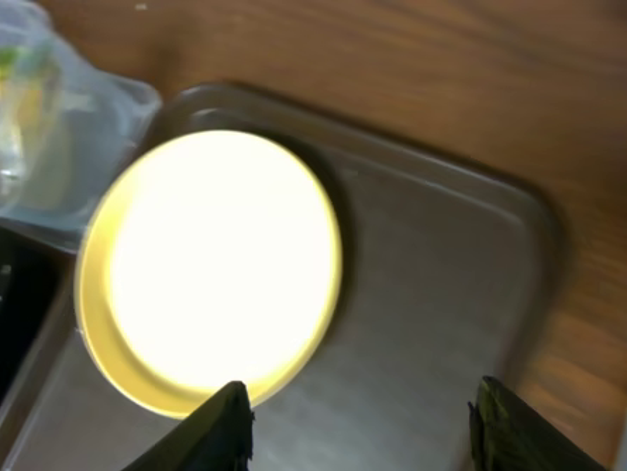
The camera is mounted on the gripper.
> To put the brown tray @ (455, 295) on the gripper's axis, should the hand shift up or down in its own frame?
down
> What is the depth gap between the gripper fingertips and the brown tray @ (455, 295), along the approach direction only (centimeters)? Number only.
16.3
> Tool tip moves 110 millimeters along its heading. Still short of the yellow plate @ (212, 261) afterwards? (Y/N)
Y
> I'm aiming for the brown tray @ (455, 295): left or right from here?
right
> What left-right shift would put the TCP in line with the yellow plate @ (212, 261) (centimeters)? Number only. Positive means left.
9.7
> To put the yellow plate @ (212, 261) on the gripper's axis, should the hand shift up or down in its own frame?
down
